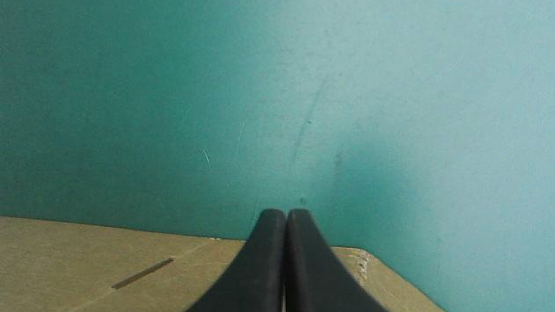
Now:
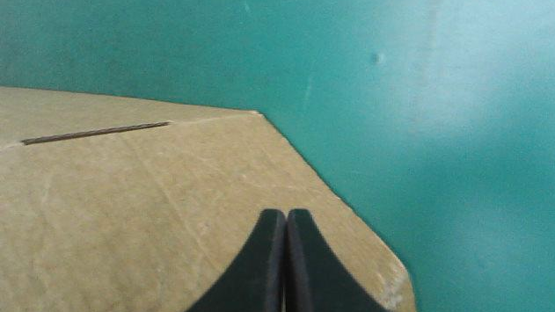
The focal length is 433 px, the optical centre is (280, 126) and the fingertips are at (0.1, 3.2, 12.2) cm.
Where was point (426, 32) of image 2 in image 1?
[334, 186]
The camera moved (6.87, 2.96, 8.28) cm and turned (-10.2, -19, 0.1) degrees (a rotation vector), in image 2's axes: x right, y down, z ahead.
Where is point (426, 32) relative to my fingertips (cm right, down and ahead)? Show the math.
In image 1: (334, 186)
Lens distortion: small
Without the rotation = (334, 186) rotated by (10.2, 19, -0.1) degrees = (491, 110)
Parallax in y = 110 - 32 = 78 px
Pixels from centre = 110 - 126 = -16 px
Depth = (focal length × move down - pixels from centre × move ahead) / parallax = (433 × 2.96 - (-16) × 8.28) / 78 = (1281.68 - (-132.48)) / 78 = 1414.16 / 78 = 18.1 cm
Right of the camera = (x - centre x) × depth / focal length = (426 - 280) × 18.1 / 433 = 6.1 cm
Down from the camera = (y - centre y) × depth / focal length = (32 - 126) × 18.1 / 433 = -3.9 cm
Offset = (right, down, depth) - fingertips = (6.1, -3.9, 18.1) - (0.1, 3.2, 12.2) = (6.0, -7.1, 5.9) cm
Is that point where the fingertips would close? no
